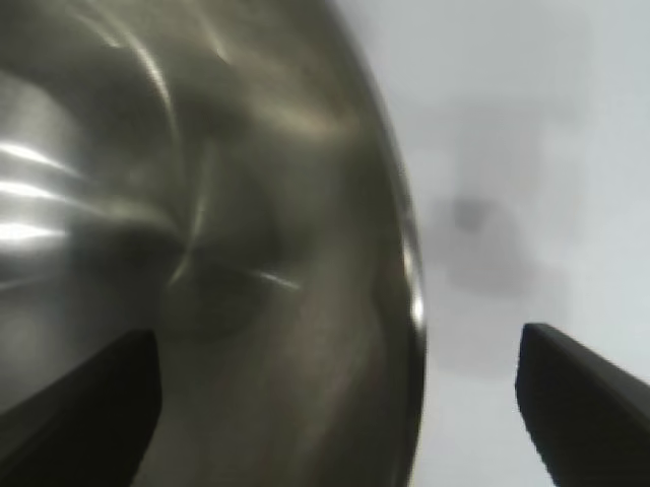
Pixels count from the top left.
The camera sees the surface at x=597, y=325 at a depth of 18.4 centimetres.
The distance from the camera to the surface at x=521, y=282 comes out to 19.1 centimetres.
The distance between the lens and the surface at x=103, y=364 is 10.0 centimetres.
The z-distance from the camera to the surface at x=526, y=234 is 19.1 centimetres.
Of the surface at x=388, y=143 and the surface at x=579, y=392, the more remote from the camera is the surface at x=388, y=143.
The range from the camera to the surface at x=575, y=304 is 18.6 centimetres.
In the real scene, the surface at x=597, y=325 and the surface at x=103, y=364 are separated by 16.1 centimetres, point to point.
